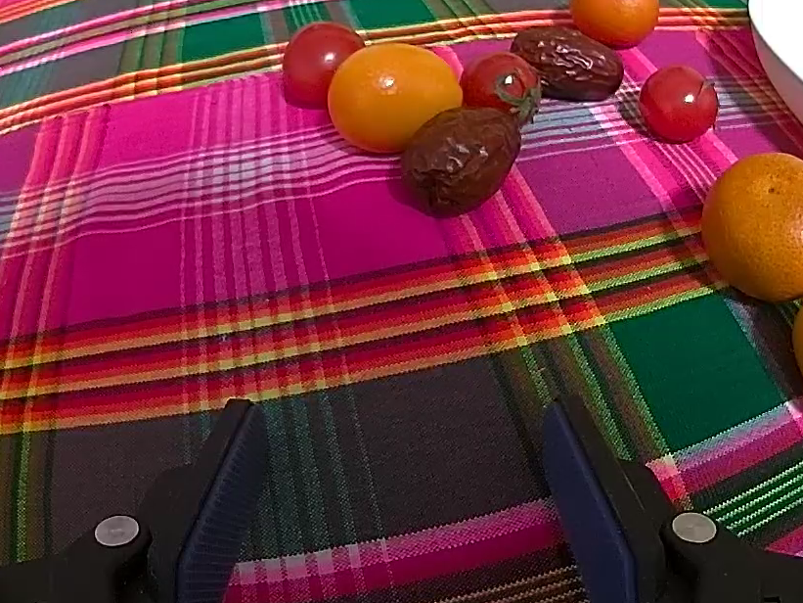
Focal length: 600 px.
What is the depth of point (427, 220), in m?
0.17
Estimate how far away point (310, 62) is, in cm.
19.0
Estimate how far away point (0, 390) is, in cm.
13.0
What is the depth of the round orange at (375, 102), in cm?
17.9
